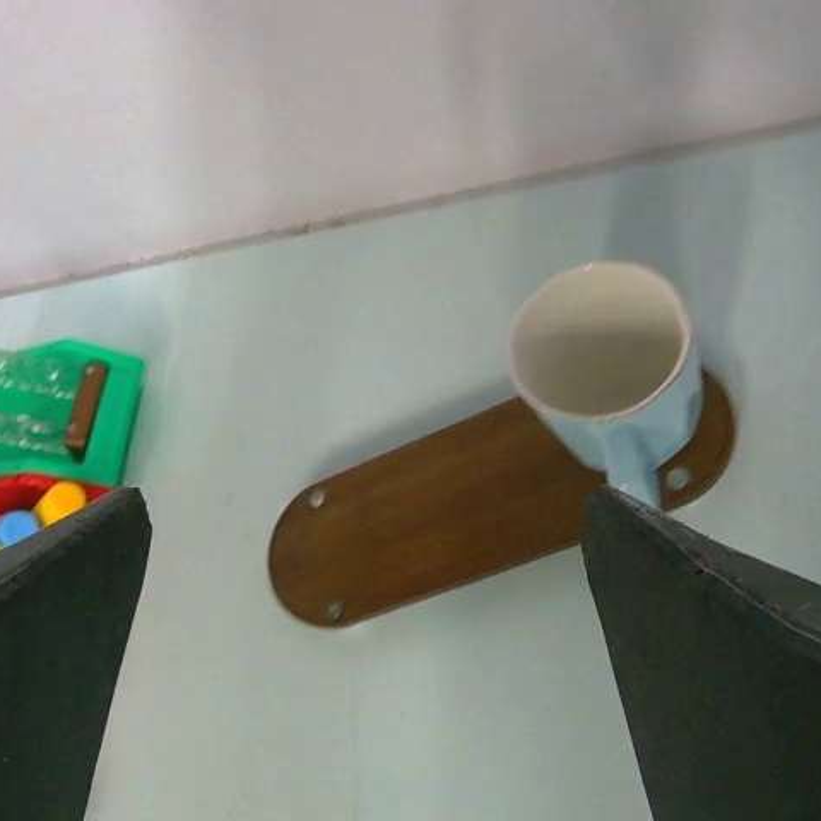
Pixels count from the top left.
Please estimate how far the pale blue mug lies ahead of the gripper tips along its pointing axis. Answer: 7.1 inches
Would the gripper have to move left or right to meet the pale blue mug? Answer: Right
